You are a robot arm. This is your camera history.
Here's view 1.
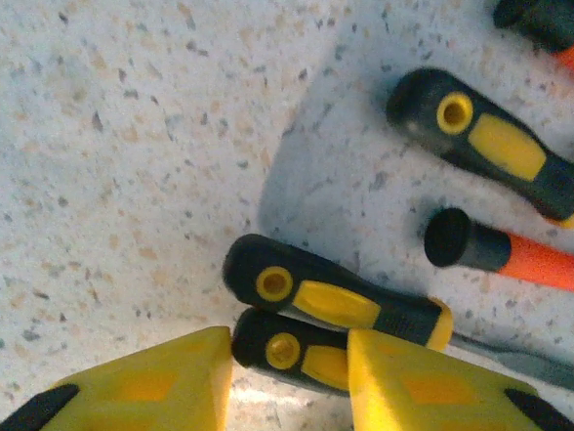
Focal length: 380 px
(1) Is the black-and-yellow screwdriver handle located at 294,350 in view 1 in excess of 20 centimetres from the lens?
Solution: no
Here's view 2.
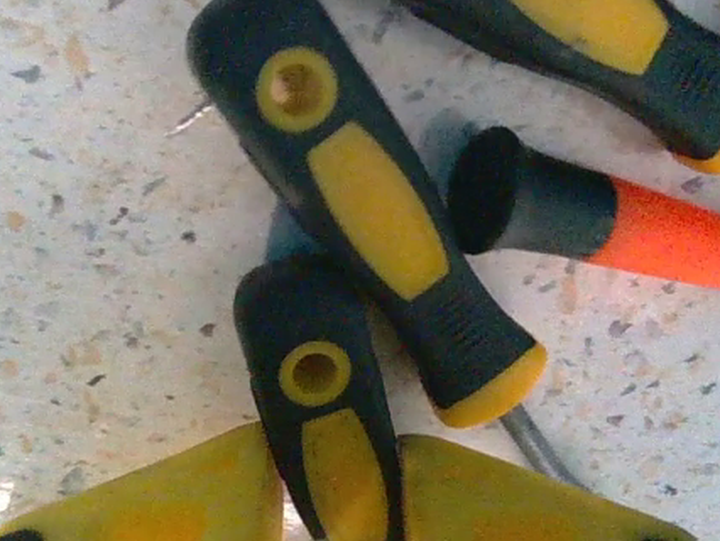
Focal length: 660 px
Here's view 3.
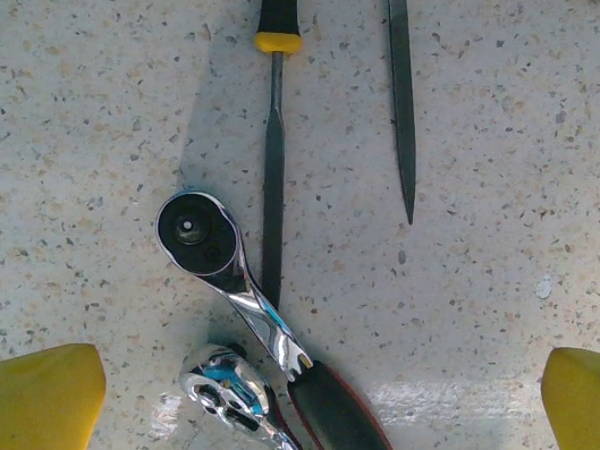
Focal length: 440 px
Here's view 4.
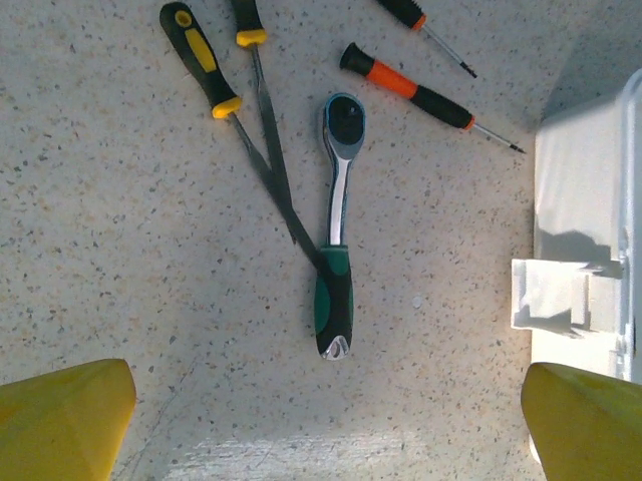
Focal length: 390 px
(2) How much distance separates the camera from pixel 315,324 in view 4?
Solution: about 22.3 centimetres
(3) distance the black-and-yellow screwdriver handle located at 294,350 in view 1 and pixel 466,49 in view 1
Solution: about 8.4 centimetres
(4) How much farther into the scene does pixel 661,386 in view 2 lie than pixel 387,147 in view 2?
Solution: about 3.7 centimetres
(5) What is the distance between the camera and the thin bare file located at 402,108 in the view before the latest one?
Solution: about 16.6 centimetres
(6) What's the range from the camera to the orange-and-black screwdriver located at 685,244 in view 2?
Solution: about 8.7 centimetres
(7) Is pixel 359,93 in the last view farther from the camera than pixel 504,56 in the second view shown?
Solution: yes
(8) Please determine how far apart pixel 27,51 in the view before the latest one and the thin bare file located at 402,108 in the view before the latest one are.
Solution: about 13.7 centimetres
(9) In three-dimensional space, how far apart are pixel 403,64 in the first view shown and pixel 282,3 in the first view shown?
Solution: about 3.3 centimetres
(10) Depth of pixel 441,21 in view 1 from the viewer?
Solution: about 9.2 centimetres
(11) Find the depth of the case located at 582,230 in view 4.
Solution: about 23.8 centimetres
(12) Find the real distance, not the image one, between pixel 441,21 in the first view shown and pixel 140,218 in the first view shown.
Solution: about 8.9 centimetres
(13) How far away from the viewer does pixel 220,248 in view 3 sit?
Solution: about 15.4 centimetres
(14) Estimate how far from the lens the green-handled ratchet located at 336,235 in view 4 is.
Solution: about 22.9 centimetres
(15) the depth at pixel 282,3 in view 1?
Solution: about 8.7 centimetres
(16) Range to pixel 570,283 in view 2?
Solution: about 9.7 centimetres
